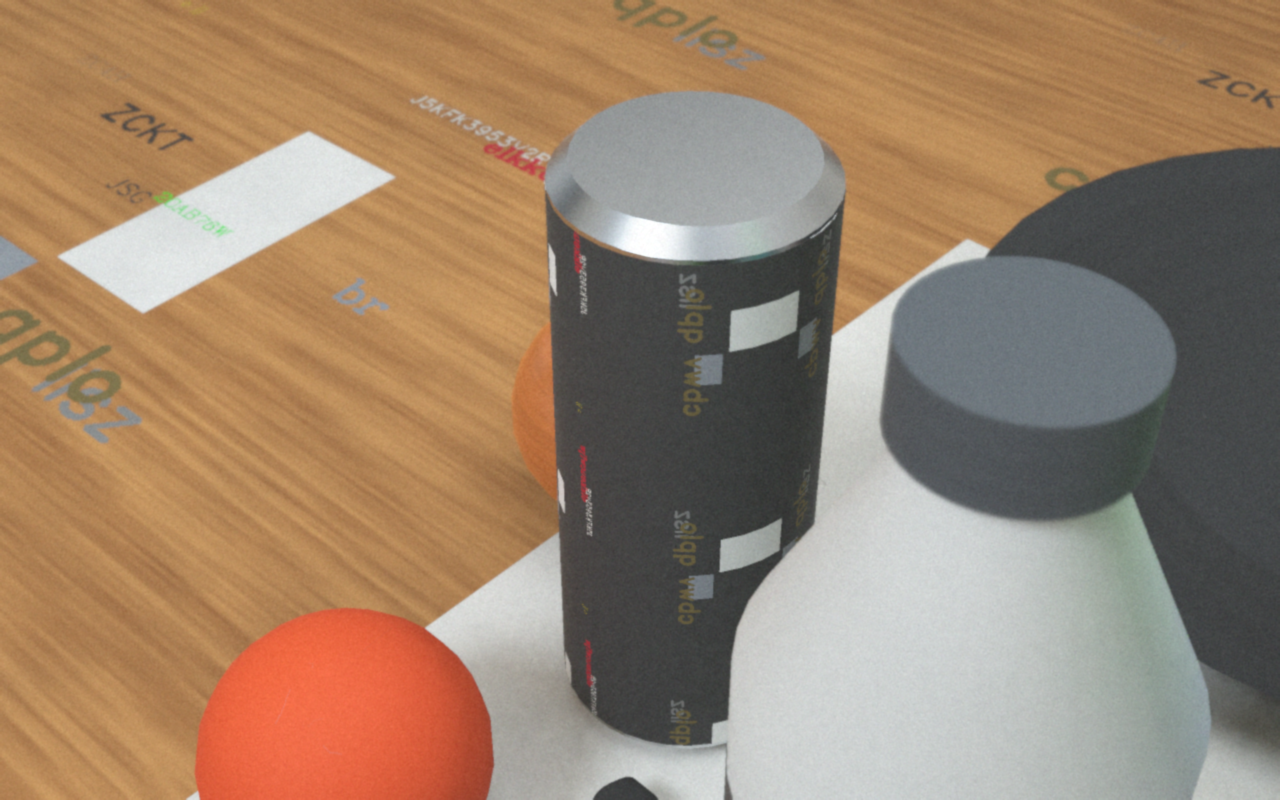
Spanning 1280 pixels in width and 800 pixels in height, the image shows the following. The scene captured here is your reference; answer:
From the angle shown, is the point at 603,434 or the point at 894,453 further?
the point at 603,434

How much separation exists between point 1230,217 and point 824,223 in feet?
0.850

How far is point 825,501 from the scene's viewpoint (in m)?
0.419

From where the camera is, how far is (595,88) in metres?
0.585

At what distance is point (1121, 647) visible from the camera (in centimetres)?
18.7

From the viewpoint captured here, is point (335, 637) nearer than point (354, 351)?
Yes

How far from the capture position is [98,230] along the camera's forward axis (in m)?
0.517

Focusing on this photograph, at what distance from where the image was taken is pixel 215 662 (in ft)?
1.250

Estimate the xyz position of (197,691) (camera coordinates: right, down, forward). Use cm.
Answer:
(-9.9, 6.5, 37.4)

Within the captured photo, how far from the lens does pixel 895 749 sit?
0.190 metres

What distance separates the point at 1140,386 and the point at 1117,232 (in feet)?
1.084

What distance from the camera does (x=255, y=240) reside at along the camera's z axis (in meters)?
0.512

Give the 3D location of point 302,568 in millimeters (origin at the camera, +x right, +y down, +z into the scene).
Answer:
(-82, 41, 404)

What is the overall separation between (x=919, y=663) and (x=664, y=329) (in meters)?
0.109

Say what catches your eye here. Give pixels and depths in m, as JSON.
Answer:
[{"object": "can", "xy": [684, 389], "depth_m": 0.291}]

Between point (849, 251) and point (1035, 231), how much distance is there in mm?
58

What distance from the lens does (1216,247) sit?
489mm

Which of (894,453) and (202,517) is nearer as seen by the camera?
(894,453)
